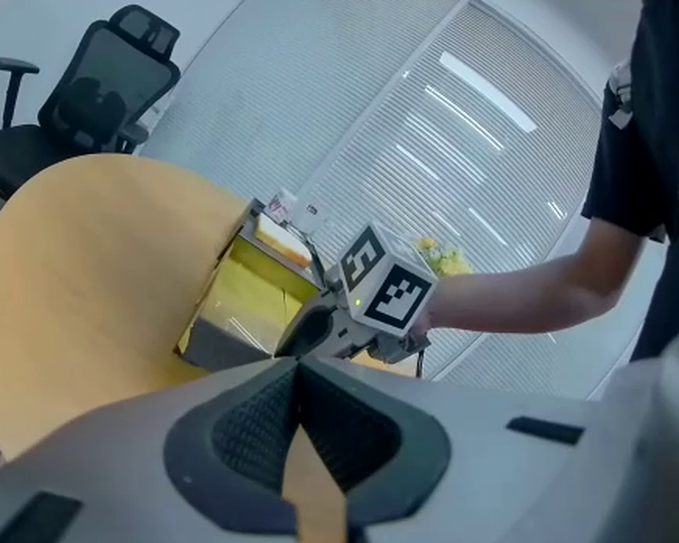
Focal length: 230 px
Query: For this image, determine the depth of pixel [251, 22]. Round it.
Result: 0.82 m
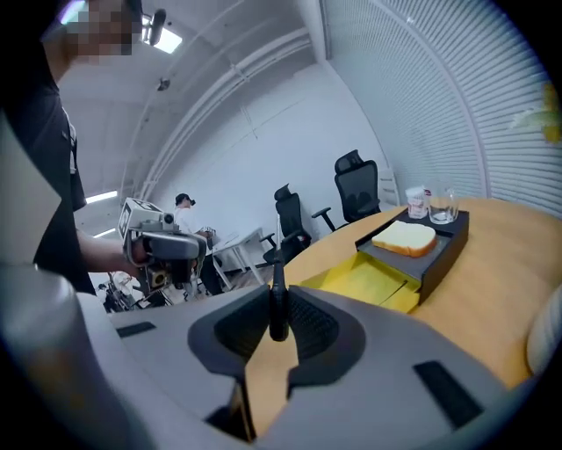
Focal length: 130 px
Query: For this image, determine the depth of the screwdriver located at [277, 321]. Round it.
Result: 0.09 m
